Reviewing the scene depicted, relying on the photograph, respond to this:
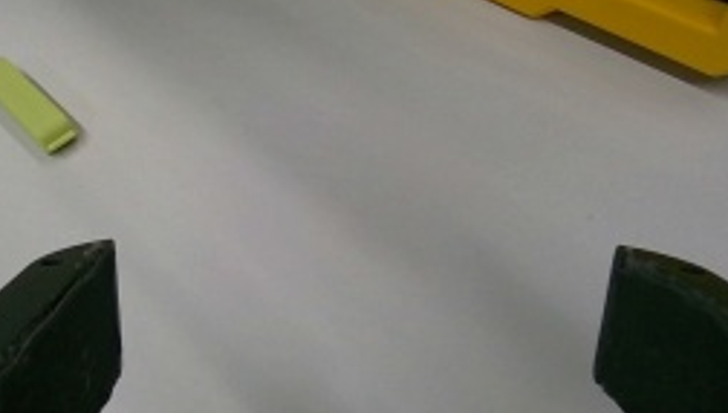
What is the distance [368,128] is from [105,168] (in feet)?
0.311

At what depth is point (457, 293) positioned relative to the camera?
0.184 m

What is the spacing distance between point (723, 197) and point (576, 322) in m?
0.065

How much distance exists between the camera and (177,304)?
183 mm

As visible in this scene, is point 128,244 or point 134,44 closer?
point 128,244

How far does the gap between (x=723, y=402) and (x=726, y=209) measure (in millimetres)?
140

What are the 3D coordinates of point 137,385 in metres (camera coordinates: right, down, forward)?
(-0.063, 0.050, 0.168)

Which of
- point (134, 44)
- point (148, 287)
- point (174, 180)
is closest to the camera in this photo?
point (148, 287)

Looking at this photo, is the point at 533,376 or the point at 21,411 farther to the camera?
the point at 533,376

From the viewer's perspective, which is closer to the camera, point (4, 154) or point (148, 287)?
point (148, 287)

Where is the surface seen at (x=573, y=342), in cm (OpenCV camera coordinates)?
(5.6, 3.7, 17.4)

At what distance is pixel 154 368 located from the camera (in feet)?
0.561

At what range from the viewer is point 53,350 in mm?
66

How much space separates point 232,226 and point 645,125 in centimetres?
14.1

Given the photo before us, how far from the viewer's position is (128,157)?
0.720 feet

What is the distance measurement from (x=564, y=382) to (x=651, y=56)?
134 mm

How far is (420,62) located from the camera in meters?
0.244

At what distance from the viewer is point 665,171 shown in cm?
20.8

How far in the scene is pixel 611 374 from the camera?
97 mm

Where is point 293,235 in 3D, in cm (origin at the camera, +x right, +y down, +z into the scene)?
(-2.3, 0.9, 19.8)

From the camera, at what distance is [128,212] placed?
205 mm

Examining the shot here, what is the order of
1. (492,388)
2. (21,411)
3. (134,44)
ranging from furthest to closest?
(134,44) → (492,388) → (21,411)
